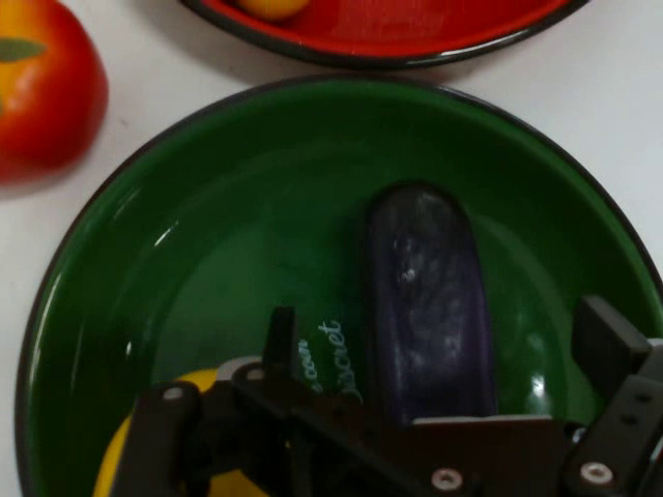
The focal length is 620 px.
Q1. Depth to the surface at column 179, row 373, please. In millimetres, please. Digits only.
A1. 237

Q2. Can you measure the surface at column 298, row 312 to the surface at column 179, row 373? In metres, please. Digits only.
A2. 0.050

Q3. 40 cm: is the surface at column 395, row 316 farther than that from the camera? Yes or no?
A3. No

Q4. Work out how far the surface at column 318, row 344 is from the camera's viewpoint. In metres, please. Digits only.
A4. 0.237

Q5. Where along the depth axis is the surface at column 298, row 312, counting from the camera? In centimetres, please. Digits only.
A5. 24.0

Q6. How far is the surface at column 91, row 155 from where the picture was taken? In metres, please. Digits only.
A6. 0.258

